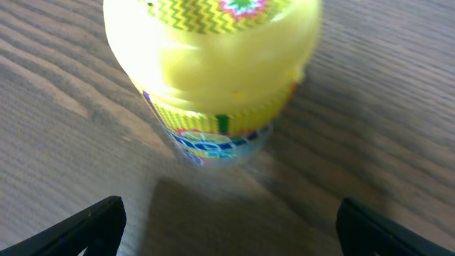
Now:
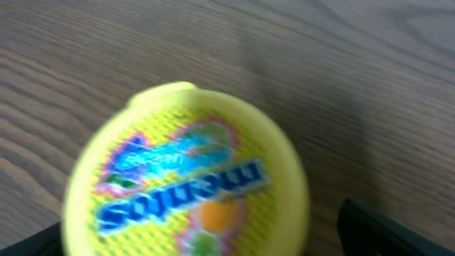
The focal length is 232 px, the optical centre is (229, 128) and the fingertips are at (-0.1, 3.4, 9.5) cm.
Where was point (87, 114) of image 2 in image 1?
[103, 31]
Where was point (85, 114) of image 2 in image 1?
[101, 31]
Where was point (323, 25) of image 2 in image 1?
out of view
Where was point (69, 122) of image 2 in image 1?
[85, 37]
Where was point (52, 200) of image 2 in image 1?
[73, 102]
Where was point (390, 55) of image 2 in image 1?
out of view
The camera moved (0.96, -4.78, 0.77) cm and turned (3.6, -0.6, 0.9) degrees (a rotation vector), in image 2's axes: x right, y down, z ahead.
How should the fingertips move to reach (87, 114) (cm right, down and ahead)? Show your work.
Match in image 1: (103, 31)
Lens distortion: small
Without the rotation = (103, 31) rotated by (-3.6, 0.6, -0.9) degrees = (108, 50)
Parallax in y = 50 - 114 = -64 px
Pixels from centre = 50 - 128 = -78 px
Depth = (focal length * move down - pixels from centre * move ahead) / parallax = (232 * (-4.78) - (-78) * 0.77) / (-64) = (-1108.96 - (-60.06)) / (-64) = -1048.9 / (-64) = 16.4 cm
Right of the camera = (x - centre x) * depth / focal length = (87 - 229) * 16.4 / 232 = -10.0 cm
Down from the camera = (y - centre y) * depth / focal length = (114 - 128) * 16.4 / 232 = -1.0 cm
From the fingertips = (right, down, depth) - fingertips = (-10.0, -1.0, 16.4) - (-0.1, 3.4, 9.5) = (-9.9, -4.4, 6.9) cm
Would closing now pinch that exact spot? no
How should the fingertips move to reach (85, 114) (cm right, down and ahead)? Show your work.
Match in image 1: (101, 31)
Lens distortion: small
Without the rotation = (101, 31) rotated by (-3.6, 0.6, -0.9) degrees = (106, 50)
Parallax in y = 50 - 114 = -64 px
Pixels from centre = 50 - 128 = -78 px
Depth = (focal length * move down - pixels from centre * move ahead) / parallax = (232 * (-4.78) - (-78) * 0.77) / (-64) = (-1108.96 - (-60.06)) / (-64) = -1048.9 / (-64) = 16.4 cm
Right of the camera = (x - centre x) * depth / focal length = (85 - 229) * 16.4 / 232 = -10.2 cm
Down from the camera = (y - centre y) * depth / focal length = (114 - 128) * 16.4 / 232 = -1.0 cm
From the fingertips = (right, down, depth) - fingertips = (-10.2, -1.0, 16.4) - (-0.1, 3.4, 9.5) = (-10.1, -4.4, 6.9) cm
Would closing now pinch that exact spot? no
